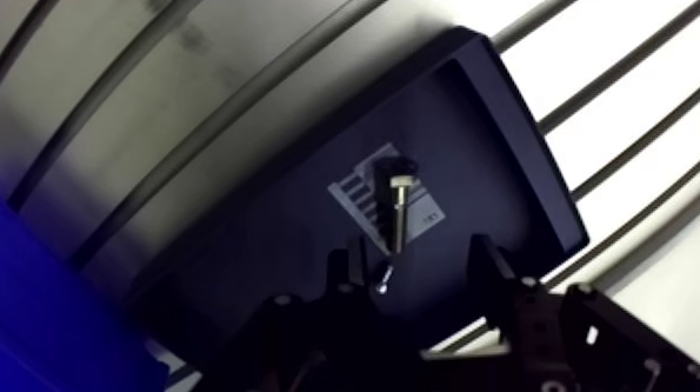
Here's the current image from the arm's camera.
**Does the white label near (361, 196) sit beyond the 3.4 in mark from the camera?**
yes

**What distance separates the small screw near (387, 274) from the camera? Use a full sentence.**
The camera's distance to the small screw near (387, 274) comes out to 9.0 in.

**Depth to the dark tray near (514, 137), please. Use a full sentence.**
The z-distance from the camera to the dark tray near (514, 137) is 7.1 in.

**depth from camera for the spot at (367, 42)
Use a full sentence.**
In this image, the depth of the spot at (367, 42) is roughly 7.3 in.

